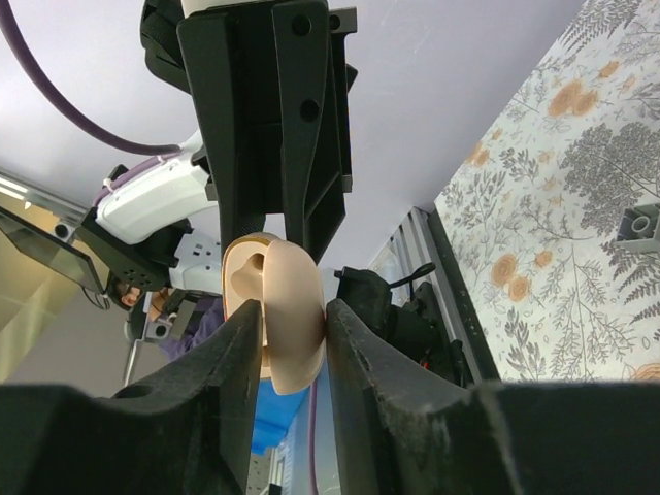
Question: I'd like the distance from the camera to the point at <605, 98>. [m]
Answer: 0.487 meters

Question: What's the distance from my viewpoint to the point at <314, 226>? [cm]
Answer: 21.2 centimeters

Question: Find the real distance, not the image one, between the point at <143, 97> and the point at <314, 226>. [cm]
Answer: 62.5 centimeters

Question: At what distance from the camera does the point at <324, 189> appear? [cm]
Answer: 20.6 centimeters

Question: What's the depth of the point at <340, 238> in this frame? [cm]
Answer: 87.2 centimeters

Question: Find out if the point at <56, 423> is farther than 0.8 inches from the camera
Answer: yes

